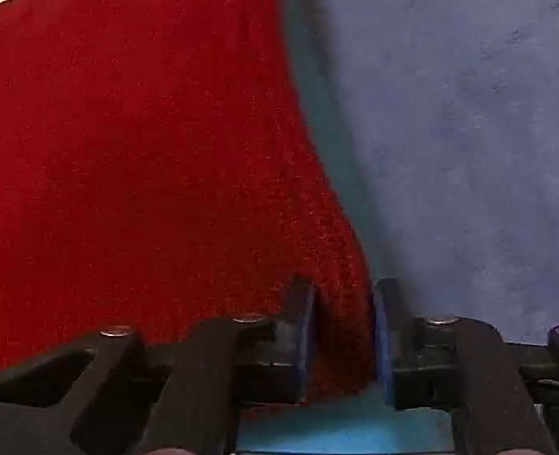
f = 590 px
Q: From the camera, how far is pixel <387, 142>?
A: 8.7 inches
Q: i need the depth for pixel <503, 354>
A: 3.3 inches
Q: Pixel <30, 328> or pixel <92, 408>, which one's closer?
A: Pixel <92, 408>
